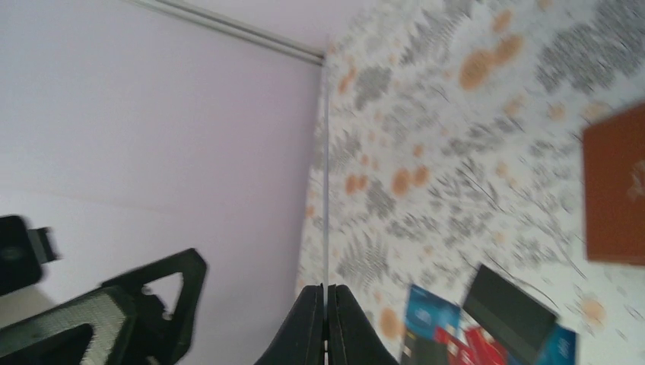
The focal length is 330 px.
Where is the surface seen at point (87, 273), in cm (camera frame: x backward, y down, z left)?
(-61.7, 16.8, 45.1)

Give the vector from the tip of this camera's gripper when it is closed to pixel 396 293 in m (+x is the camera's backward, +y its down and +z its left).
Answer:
(-0.343, 0.112, -0.096)

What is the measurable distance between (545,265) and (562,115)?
0.13 metres

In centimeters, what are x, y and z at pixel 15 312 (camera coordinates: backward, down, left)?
(-16.7, 6.6, 15.8)

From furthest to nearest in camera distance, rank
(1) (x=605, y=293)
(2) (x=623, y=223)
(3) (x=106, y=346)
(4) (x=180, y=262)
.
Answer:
(1) (x=605, y=293) → (2) (x=623, y=223) → (4) (x=180, y=262) → (3) (x=106, y=346)

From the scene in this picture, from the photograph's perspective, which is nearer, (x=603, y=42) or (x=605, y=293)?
(x=605, y=293)

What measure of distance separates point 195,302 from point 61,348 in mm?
67

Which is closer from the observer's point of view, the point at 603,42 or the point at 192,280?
the point at 192,280

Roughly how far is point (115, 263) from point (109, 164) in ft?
0.65

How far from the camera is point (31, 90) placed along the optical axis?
0.60 m

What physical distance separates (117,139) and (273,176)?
33.3 cm

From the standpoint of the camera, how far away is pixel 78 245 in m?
0.61

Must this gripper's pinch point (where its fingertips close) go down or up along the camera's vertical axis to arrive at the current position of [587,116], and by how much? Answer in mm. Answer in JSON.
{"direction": "up", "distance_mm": 90}

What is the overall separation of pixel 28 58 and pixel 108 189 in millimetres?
279

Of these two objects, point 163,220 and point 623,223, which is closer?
point 623,223

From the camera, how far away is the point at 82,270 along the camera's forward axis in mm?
613

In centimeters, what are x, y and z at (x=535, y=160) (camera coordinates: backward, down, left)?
(-29.7, -2.3, -19.4)

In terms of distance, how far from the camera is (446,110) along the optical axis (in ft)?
1.35

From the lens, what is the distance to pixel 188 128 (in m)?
0.72

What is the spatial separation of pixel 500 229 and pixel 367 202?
246 millimetres

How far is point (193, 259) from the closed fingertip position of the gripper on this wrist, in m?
0.11

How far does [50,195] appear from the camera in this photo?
60.3 cm

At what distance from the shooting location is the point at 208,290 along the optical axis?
2.322ft

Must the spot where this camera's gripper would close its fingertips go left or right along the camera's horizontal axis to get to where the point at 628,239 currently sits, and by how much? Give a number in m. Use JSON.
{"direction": "right", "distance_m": 0.193}

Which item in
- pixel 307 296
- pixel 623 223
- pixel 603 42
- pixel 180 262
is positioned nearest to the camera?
pixel 307 296

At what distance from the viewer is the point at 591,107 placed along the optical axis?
262mm

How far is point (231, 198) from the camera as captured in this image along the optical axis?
2.442 ft
